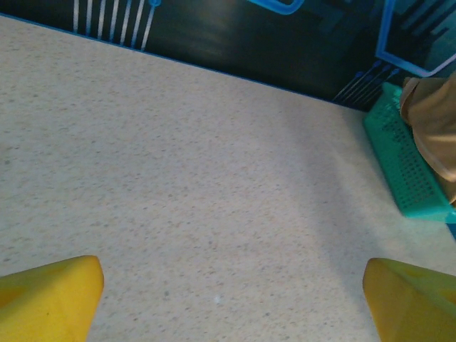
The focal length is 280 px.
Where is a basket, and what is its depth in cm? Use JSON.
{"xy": [420, 199], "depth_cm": 56.3}
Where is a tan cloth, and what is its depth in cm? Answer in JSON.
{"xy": [428, 100], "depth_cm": 54.1}
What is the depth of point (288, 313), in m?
0.371
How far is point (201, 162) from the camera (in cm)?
43.2
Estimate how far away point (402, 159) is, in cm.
60.8
